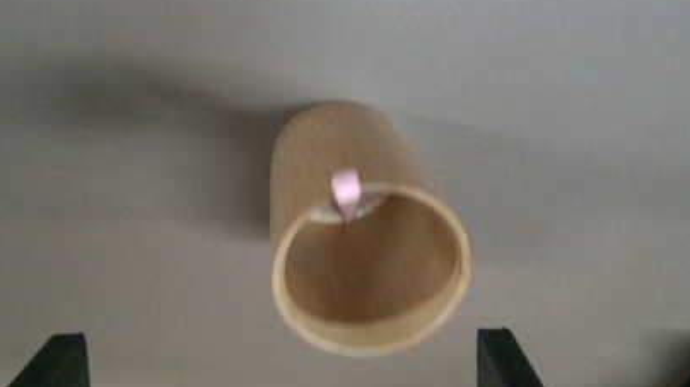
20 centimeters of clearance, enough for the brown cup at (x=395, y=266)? Yes
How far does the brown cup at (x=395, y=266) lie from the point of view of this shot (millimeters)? 334 millimeters
